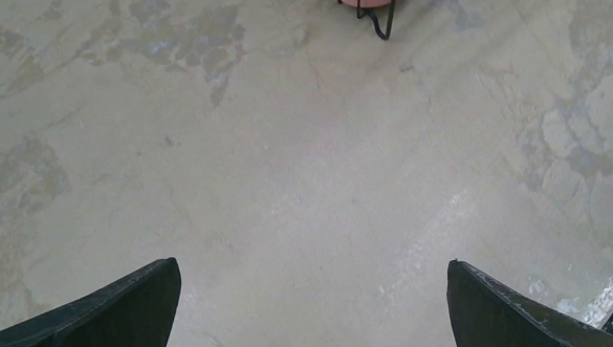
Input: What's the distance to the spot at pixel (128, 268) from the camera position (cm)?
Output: The distance from the camera to the spot at pixel (128, 268) is 38.4 cm.
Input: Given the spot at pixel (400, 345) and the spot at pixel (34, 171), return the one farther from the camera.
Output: Out of the spot at pixel (400, 345) and the spot at pixel (34, 171), the one further from the camera is the spot at pixel (34, 171).
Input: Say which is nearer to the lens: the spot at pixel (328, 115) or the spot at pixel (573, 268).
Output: Looking at the spot at pixel (328, 115) and the spot at pixel (573, 268), what sits nearer the lens is the spot at pixel (573, 268).
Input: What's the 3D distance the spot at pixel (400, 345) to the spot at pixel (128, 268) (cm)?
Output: The real-world distance between the spot at pixel (400, 345) and the spot at pixel (128, 268) is approximately 23.1 cm.
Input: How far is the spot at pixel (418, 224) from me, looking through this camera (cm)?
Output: The spot at pixel (418, 224) sits 36.4 cm from the camera.
